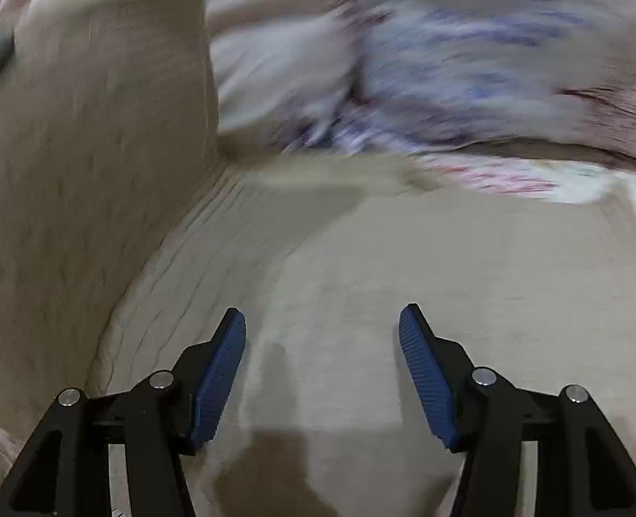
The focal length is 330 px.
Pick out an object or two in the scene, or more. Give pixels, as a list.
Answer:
- beige cable-knit sweater (432, 283)

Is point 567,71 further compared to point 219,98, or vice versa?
point 219,98

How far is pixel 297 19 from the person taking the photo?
19.0cm

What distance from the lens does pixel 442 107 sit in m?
0.201

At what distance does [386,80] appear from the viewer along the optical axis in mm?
208

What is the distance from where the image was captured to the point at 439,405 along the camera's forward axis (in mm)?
77

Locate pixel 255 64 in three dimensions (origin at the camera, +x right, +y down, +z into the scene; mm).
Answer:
(-44, -134, 199)

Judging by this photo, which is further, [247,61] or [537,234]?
[247,61]

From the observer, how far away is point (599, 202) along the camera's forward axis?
0.164m

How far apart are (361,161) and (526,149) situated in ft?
0.433

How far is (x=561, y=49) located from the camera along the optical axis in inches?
5.37

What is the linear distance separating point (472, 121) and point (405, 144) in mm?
54

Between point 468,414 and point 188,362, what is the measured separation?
75 millimetres

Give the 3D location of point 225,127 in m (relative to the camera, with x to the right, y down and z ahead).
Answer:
(-0.069, -0.096, 0.226)

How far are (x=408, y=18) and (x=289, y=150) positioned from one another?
13.0 centimetres

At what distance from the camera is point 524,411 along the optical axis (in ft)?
0.213

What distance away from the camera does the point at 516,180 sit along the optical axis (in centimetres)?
19.3
